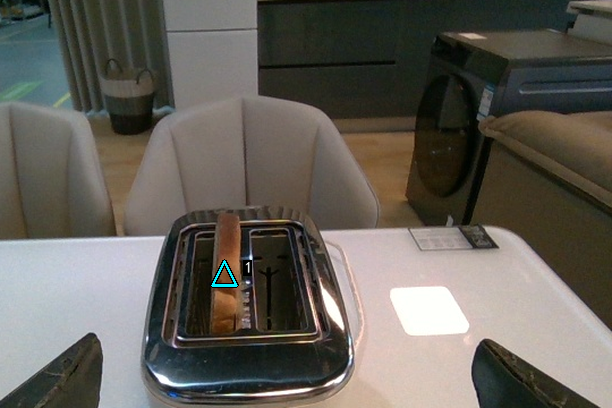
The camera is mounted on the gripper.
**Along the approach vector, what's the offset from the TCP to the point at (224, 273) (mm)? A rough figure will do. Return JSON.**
{"answer_mm": 213}

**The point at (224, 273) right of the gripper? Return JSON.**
{"answer": false}

